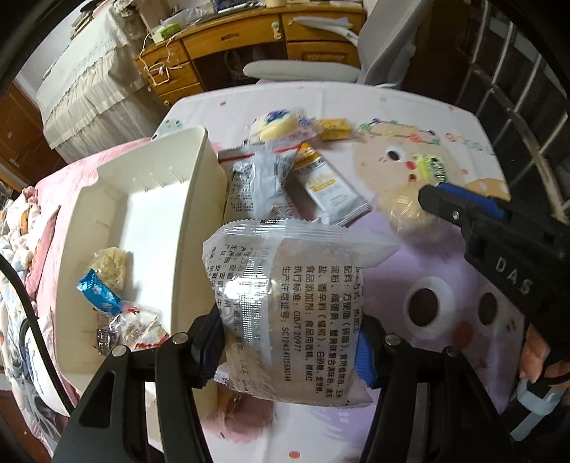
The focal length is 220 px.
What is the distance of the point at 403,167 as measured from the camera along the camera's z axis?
0.244 metres

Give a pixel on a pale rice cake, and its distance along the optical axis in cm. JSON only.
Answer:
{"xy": [108, 266], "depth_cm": 23.5}

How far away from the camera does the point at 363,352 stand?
0.080 metres

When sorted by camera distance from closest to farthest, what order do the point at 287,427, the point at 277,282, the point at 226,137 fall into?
the point at 277,282 → the point at 287,427 → the point at 226,137

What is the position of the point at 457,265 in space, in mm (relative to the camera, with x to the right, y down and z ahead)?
(199, 27, 192)

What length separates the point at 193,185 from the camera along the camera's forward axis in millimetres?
179

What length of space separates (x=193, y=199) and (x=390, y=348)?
0.180 meters

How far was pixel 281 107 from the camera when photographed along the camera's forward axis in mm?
316

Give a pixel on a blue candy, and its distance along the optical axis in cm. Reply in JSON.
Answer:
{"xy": [98, 291], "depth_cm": 20.1}

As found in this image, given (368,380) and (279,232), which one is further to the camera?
(279,232)

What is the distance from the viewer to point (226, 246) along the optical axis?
0.360 ft

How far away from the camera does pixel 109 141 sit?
1154 millimetres

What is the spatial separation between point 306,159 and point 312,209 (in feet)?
0.206

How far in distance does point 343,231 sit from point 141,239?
29.0 cm

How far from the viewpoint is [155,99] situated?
1.023 m

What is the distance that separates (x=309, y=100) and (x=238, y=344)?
0.364 meters

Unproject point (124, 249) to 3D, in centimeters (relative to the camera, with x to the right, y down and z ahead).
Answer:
(-24.6, 1.2, 27.3)

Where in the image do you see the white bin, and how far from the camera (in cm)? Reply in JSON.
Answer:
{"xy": [198, 199], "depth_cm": 18.8}

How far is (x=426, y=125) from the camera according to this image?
0.865 ft

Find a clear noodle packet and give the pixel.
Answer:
(288, 306)
